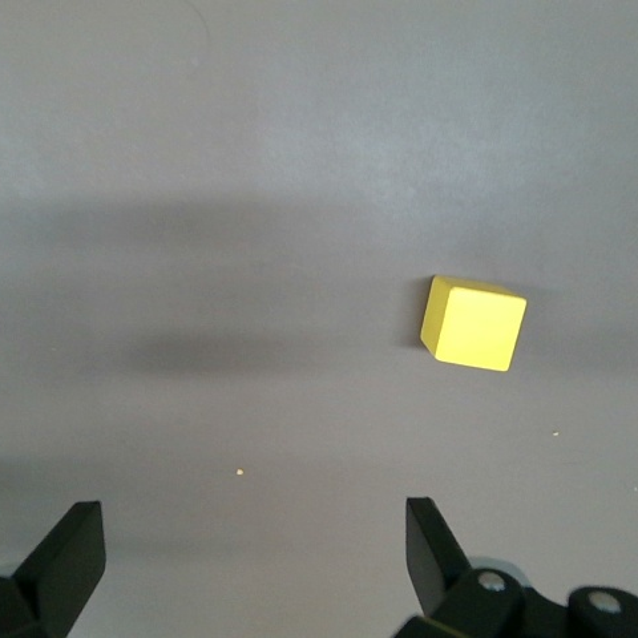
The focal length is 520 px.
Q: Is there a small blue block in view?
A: No.
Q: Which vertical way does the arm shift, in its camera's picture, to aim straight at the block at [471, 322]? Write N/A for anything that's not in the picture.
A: Up.
